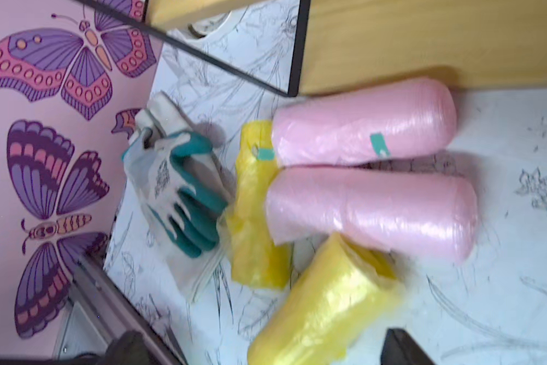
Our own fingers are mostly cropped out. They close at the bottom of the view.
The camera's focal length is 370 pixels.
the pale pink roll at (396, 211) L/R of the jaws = right
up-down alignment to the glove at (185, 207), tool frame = 15 centimeters down
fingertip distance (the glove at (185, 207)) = 32 centimeters
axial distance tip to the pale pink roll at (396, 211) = 13 centimeters
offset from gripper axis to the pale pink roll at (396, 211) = 9 centimeters to the right / 6 centimeters down
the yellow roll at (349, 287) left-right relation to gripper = right
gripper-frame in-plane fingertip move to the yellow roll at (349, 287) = 6 centimeters to the right / 11 centimeters down
